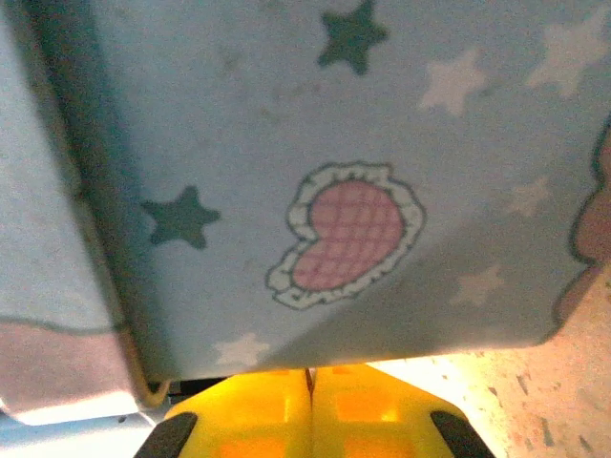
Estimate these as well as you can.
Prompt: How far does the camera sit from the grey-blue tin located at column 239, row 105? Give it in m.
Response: 0.037 m.

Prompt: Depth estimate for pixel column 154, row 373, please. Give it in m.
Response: 0.057 m.

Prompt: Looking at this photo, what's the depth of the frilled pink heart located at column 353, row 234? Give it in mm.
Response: 46 mm.

